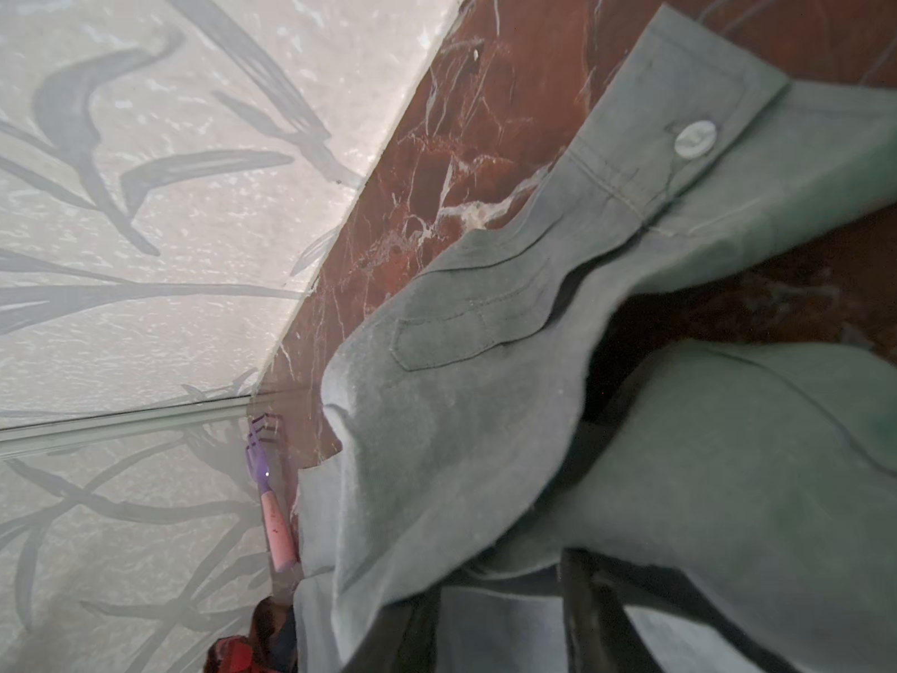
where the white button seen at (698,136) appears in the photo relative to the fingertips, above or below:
Above
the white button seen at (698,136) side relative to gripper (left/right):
Right
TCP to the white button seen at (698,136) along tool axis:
68 mm
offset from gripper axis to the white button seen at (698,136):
Right: 64 mm and up: 87 mm
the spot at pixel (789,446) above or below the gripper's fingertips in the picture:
Above
